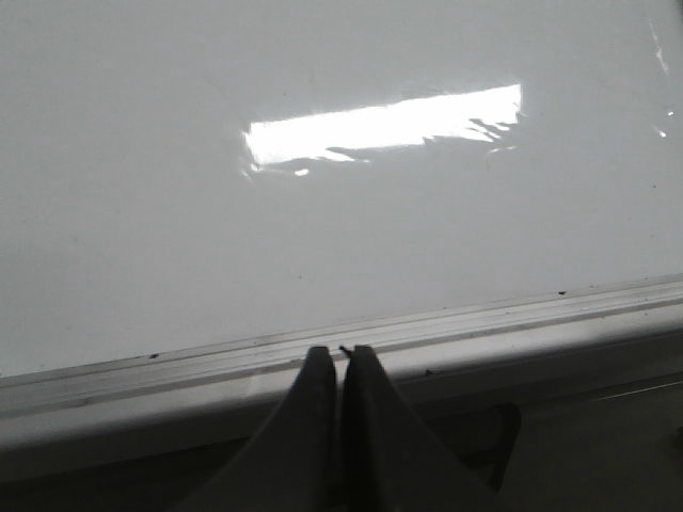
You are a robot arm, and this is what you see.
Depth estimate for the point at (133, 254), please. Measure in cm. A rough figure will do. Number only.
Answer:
17
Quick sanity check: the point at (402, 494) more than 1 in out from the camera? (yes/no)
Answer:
yes
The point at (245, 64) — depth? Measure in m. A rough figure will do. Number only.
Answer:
0.19
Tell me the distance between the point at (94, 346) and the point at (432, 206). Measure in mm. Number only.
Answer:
123
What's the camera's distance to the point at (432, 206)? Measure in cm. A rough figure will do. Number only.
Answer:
20
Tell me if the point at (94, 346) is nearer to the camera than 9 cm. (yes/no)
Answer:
no
